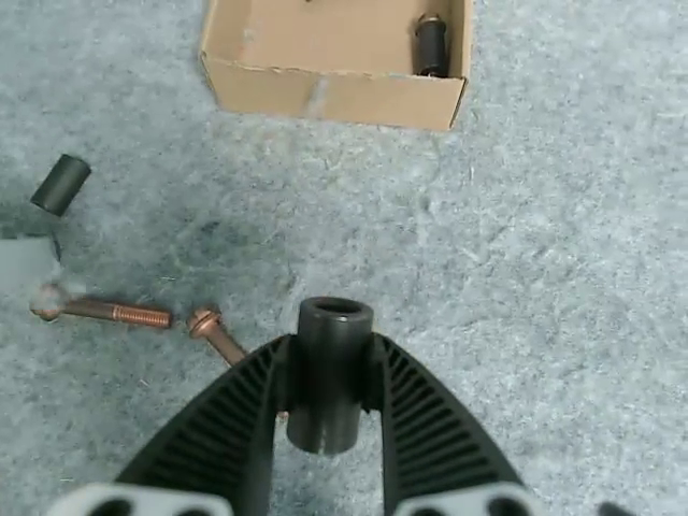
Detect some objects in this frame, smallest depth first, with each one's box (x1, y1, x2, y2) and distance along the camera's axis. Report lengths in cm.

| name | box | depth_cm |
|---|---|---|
| copper bolt | [187, 307, 247, 366] | 26.1 |
| copper bolt | [30, 285, 172, 329] | 26.9 |
| cardboard box | [200, 0, 471, 130] | 32.7 |

